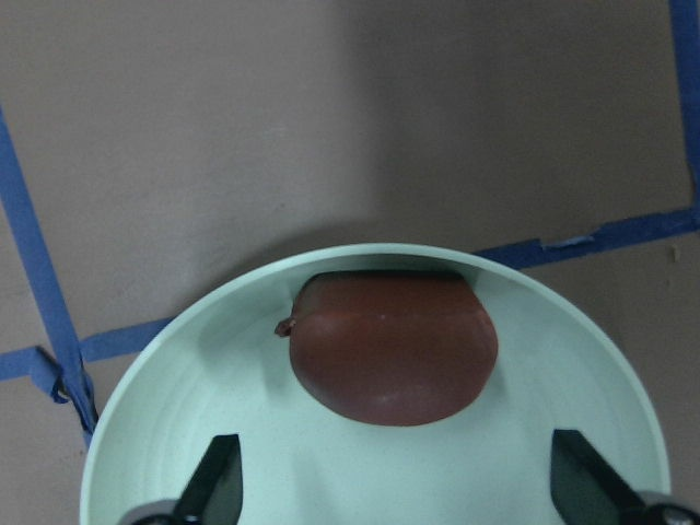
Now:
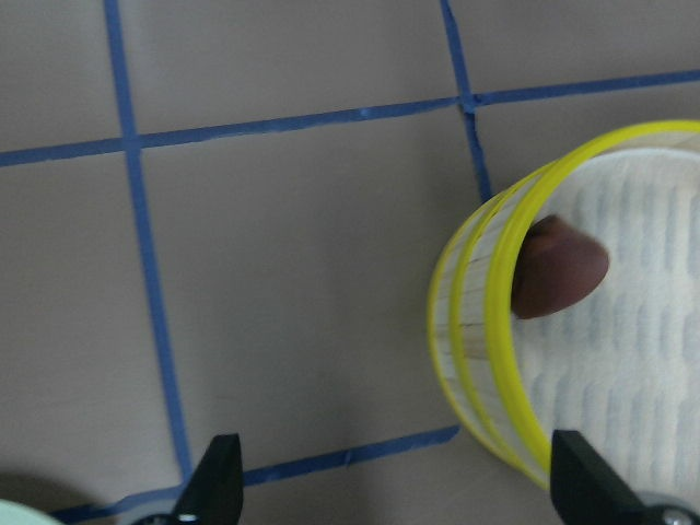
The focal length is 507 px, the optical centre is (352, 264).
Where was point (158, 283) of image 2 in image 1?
out of view
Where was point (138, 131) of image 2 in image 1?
out of view
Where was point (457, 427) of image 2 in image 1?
out of view
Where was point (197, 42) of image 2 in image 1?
out of view
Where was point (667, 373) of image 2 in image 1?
out of view
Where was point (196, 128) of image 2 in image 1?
out of view
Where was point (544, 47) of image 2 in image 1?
out of view
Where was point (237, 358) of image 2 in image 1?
out of view
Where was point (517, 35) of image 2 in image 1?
out of view
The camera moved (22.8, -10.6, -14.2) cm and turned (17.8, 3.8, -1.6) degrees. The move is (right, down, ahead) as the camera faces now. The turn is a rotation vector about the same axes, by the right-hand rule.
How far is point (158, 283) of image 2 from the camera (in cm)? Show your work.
Same point in image 1: out of view, so can't triangulate
Depth ≈ 34.6 cm
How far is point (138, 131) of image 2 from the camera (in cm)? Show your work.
Same point in image 1: out of view, so can't triangulate
Depth ≈ 35.6 cm
